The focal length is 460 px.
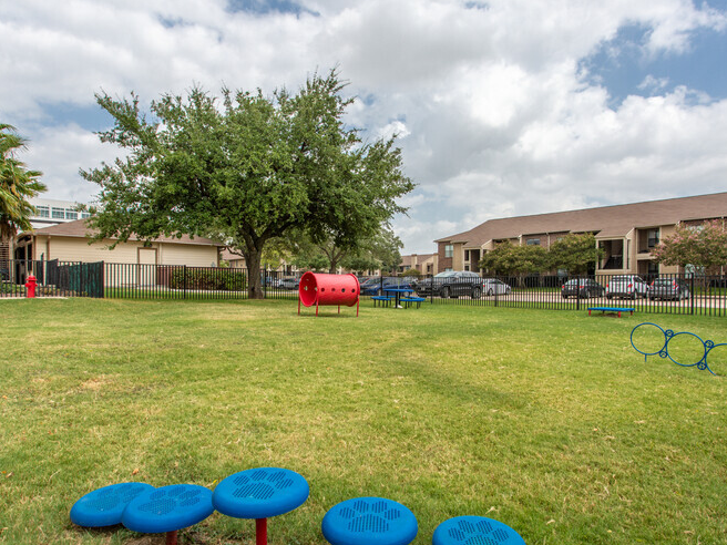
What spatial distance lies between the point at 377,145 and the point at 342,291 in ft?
35.1

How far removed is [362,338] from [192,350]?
136 inches

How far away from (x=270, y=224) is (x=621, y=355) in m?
16.6

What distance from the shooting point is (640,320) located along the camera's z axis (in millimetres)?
14260

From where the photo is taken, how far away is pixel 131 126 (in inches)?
810

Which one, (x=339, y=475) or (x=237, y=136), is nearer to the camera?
(x=339, y=475)

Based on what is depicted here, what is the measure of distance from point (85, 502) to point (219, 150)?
60.5 ft

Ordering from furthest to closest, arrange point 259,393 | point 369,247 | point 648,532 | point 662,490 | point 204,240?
point 204,240, point 369,247, point 259,393, point 662,490, point 648,532

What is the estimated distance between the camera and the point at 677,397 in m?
5.13

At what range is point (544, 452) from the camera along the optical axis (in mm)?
3603

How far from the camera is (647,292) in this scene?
21.2m

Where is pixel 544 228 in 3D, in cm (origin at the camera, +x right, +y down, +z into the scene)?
(2213, -531, 5667)

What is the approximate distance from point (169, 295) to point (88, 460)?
70.4 feet

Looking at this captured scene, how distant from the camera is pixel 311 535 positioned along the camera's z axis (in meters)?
2.49

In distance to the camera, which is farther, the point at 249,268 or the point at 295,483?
the point at 249,268

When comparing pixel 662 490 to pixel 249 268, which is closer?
pixel 662 490

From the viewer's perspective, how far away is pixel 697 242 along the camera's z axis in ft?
115

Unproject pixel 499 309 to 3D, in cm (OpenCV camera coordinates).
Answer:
(556, 153, 1886)

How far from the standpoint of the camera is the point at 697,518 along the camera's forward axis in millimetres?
2671

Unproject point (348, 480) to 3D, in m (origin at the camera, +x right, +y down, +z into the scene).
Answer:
(-0.10, 1.41, 3.08)

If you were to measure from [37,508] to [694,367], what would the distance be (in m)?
7.82

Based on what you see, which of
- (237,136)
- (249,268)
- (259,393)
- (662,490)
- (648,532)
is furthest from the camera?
(249,268)

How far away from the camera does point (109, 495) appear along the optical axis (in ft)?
8.56
